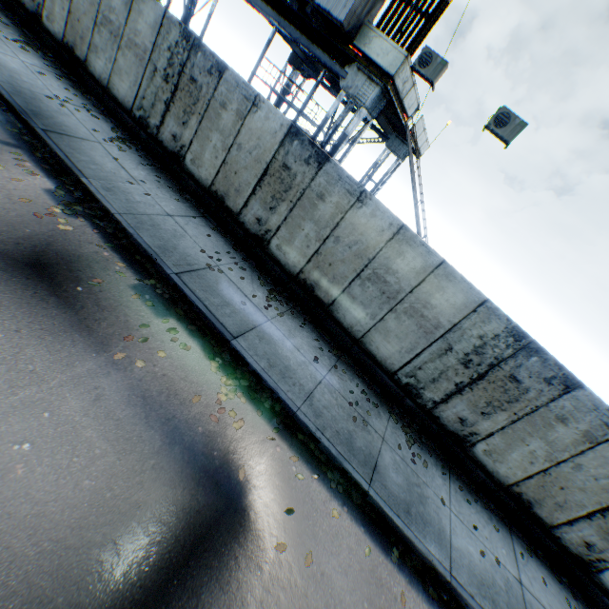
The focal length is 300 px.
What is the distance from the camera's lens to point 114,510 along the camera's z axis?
3.29 metres

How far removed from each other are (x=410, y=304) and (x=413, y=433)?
325 cm

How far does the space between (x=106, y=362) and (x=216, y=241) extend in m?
4.71

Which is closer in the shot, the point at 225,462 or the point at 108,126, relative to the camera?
the point at 225,462

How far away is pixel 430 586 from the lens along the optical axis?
5.04 m

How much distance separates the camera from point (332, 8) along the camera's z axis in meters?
9.65

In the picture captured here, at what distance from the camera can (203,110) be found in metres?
8.38

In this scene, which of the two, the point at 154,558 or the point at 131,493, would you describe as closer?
the point at 154,558

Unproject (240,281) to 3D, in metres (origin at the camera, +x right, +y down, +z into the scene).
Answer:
(-1.61, -0.58, 7.63)

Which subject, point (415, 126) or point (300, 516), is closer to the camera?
point (300, 516)

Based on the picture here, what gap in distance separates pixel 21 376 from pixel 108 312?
151 centimetres

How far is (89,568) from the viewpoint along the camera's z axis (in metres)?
2.89

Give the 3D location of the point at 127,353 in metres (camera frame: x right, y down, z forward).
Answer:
(-2.70, 0.75, 4.65)

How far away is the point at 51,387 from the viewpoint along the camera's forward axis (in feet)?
12.2

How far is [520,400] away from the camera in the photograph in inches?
267

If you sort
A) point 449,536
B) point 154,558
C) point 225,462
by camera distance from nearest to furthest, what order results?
point 154,558 → point 225,462 → point 449,536

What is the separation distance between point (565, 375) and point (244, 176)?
8.87 meters

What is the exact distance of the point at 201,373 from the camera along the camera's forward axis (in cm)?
522

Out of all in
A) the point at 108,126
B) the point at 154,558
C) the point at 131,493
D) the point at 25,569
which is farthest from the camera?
the point at 108,126

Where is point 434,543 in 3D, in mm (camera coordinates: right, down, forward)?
(2334, 4301, 5473)

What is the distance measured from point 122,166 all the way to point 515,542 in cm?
1328

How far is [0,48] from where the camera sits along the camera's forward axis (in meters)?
8.47

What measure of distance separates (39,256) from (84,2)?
31.9ft
